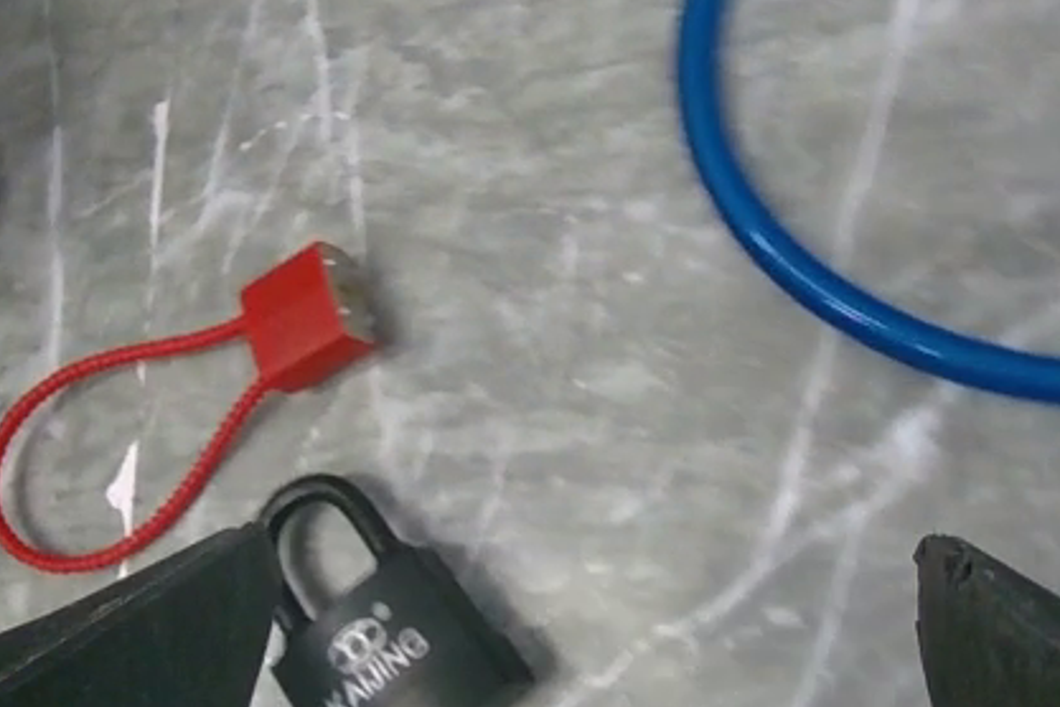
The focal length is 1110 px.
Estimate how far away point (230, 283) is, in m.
0.339
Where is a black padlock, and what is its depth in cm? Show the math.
Location: (402, 675)
Edges: (284, 691), (440, 560)
Apparent size = √((440 - 284)² + (691 - 560)²) = 204 px
Physical size ≈ 5.3 cm
Distance = focal length × physical size / apparent size = 1110 × 5.3 / 204 = 28.8 cm
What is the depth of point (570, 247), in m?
0.313
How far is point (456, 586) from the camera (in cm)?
29.3
